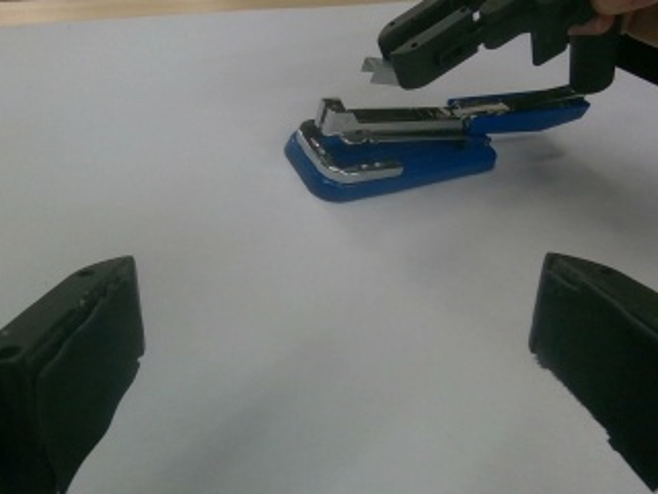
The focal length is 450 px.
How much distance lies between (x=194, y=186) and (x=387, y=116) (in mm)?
113

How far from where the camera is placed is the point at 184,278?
183 mm

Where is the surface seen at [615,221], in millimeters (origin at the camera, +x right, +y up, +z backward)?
(178, 16, -293)

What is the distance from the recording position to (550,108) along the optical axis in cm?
30.9

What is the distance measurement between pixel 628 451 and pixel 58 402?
8.8 cm

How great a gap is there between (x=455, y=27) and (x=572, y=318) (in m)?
0.18

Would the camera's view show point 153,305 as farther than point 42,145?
No

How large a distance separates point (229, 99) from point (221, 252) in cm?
13.7

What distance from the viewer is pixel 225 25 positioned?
14.58 inches

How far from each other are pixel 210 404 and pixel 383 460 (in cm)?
6.2

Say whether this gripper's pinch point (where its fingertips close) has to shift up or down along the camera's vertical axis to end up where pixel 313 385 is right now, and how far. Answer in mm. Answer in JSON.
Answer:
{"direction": "down", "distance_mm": 44}

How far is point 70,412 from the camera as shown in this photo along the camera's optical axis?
0.213 ft

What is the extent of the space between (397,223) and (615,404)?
17.1 centimetres

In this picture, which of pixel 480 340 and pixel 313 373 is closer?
pixel 313 373

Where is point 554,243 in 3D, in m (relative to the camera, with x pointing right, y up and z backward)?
(0.126, 0.002, -0.262)

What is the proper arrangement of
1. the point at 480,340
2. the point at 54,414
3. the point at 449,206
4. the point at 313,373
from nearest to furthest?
the point at 54,414 < the point at 313,373 < the point at 480,340 < the point at 449,206

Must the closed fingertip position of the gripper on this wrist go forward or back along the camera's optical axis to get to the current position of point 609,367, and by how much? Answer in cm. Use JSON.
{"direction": "back", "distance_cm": 3.7}

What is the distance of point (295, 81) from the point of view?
32.9 cm

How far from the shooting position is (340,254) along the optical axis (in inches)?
8.49

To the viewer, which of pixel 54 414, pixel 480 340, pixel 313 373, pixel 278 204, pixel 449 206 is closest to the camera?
pixel 54 414

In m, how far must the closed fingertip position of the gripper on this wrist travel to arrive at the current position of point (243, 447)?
0.07

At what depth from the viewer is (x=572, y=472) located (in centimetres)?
16.7

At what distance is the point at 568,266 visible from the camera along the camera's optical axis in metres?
0.09

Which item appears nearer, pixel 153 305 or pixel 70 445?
pixel 70 445

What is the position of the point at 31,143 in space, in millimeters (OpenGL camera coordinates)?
(-154, 54, -218)

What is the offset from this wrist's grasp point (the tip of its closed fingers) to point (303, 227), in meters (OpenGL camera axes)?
(-0.013, 0.017, -0.108)

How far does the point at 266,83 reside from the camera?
31.6 cm
